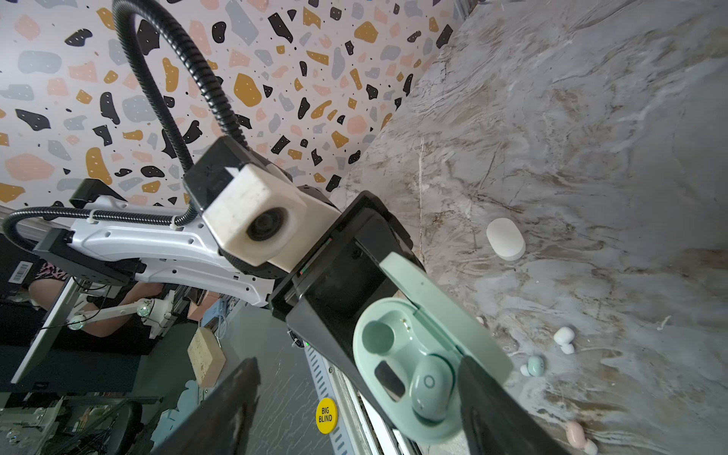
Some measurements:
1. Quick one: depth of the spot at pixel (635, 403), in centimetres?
24.9 centimetres.
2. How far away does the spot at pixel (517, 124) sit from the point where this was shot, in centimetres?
The camera is 44.9 centimetres from the spot at pixel (517, 124).
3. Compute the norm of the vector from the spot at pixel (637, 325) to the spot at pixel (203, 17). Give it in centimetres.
Around 81.1 centimetres.
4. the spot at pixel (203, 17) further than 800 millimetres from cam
No.
